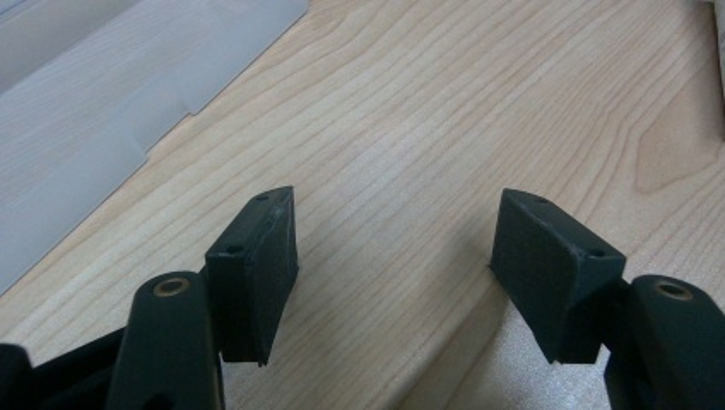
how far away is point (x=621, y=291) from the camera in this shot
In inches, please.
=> 2.5 inches
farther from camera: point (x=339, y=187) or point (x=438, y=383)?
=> Point (x=339, y=187)
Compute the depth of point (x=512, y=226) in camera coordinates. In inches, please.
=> 3.3 inches
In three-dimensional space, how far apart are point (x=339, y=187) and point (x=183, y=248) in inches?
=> 1.9 inches
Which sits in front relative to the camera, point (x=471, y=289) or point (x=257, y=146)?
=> Point (x=471, y=289)
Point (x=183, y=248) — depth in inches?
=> 4.2 inches
